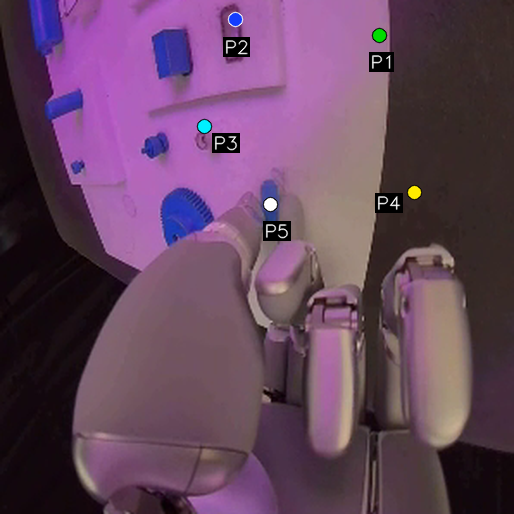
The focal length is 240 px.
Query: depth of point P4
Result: Estimated at 11.5 centimetres.
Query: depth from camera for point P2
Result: Estimated at 10.5 centimetres.
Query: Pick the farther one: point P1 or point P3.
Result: Point P3, I'd say.
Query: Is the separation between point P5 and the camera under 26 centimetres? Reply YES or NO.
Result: YES
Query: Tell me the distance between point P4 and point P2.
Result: roughly 12.6 centimetres
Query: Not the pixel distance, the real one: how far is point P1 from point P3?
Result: About 12.0 centimetres.
